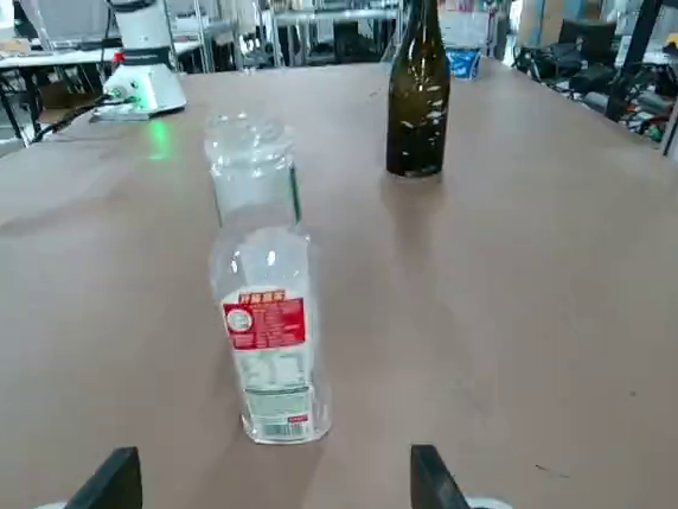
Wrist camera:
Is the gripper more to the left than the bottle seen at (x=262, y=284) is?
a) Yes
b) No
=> b
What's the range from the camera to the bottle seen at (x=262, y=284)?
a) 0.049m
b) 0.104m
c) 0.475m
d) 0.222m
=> d
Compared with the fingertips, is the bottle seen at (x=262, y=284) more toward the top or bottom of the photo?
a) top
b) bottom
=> a
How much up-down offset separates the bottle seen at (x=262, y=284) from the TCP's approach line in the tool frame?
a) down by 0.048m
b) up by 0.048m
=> b
